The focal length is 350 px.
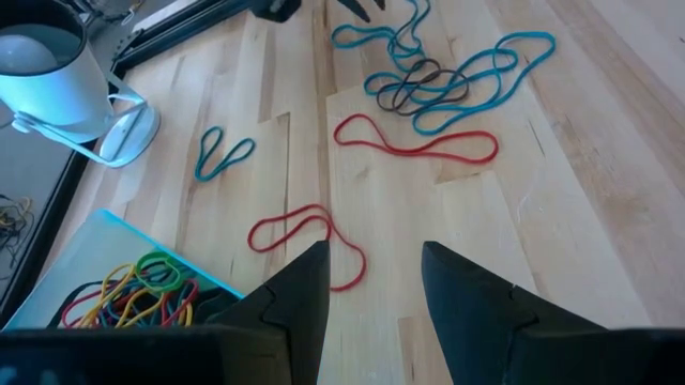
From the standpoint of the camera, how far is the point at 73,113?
40.0 centimetres

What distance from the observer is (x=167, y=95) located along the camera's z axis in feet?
1.71

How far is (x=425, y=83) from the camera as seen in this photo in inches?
12.47

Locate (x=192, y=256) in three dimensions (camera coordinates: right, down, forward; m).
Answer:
(-0.148, 0.059, 0.334)

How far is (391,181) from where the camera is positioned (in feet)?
0.93

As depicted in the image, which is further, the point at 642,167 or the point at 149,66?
the point at 149,66

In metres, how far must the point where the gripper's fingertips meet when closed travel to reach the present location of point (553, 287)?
0.15

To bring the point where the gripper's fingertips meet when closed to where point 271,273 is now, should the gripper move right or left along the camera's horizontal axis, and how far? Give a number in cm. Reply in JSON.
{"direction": "left", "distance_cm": 7.2}

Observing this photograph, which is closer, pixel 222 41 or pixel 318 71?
pixel 318 71

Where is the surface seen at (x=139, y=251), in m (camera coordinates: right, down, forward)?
(-0.217, 0.059, 0.362)

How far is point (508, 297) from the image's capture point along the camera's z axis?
69mm

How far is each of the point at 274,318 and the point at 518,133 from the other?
25.1 centimetres

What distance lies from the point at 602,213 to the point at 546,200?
0.101 ft

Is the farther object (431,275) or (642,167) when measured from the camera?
(642,167)

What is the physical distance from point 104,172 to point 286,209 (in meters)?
0.34

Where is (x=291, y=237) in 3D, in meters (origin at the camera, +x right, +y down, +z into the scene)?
(-0.046, 0.036, 0.295)

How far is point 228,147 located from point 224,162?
22 mm

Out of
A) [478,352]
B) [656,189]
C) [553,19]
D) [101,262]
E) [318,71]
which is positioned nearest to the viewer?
[478,352]

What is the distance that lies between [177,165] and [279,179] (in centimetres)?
16.6

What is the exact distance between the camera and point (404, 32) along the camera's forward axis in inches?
14.38

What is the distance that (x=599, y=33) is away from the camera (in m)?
0.27

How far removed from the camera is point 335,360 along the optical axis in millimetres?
231

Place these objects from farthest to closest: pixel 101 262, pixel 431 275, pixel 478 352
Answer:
pixel 101 262 > pixel 431 275 > pixel 478 352

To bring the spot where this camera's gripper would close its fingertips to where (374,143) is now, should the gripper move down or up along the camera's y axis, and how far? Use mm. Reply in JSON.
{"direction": "up", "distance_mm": 65}

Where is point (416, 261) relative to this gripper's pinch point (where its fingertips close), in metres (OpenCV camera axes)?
(0.039, 0.027, 0.132)

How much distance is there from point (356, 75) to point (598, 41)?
0.21m

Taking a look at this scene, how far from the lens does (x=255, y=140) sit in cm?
38.0
